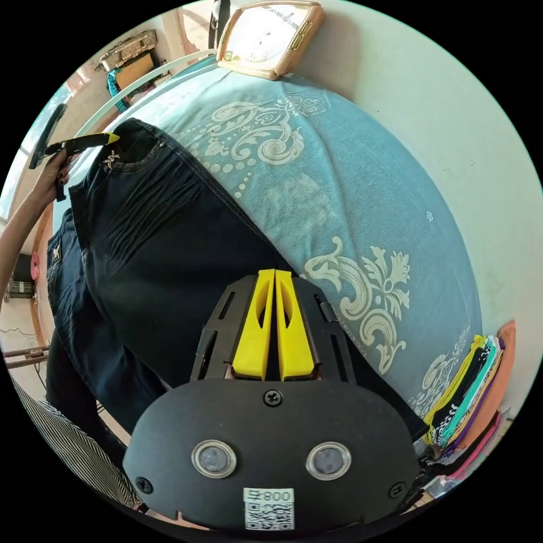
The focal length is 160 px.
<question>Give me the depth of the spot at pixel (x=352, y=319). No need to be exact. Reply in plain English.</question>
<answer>Along the camera's viewing axis, the spot at pixel (x=352, y=319) is 21 centimeters out.</answer>
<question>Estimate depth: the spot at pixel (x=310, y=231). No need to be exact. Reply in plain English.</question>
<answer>In camera coordinates, the spot at pixel (x=310, y=231) has a depth of 21 centimeters.</answer>
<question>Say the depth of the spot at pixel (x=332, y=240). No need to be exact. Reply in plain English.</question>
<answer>Looking through the camera, the spot at pixel (x=332, y=240) is about 21 centimeters away.</answer>
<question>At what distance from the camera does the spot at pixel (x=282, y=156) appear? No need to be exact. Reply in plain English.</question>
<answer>Measured from the camera, the spot at pixel (x=282, y=156) is 22 centimeters away.</answer>
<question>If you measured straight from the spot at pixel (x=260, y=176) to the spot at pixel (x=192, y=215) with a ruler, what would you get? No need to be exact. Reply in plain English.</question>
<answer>The distance of the spot at pixel (x=260, y=176) from the spot at pixel (x=192, y=215) is about 12 centimeters.</answer>
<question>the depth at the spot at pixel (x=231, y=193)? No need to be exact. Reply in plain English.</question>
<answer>From the lens, the spot at pixel (x=231, y=193) is about 21 centimeters away.</answer>
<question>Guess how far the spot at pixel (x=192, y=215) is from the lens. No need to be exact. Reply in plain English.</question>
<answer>The distance from the camera to the spot at pixel (x=192, y=215) is 20 centimeters.</answer>
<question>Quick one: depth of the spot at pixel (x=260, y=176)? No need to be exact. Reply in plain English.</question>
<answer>From the viewpoint of this photo, the spot at pixel (x=260, y=176) is 22 centimeters away.</answer>
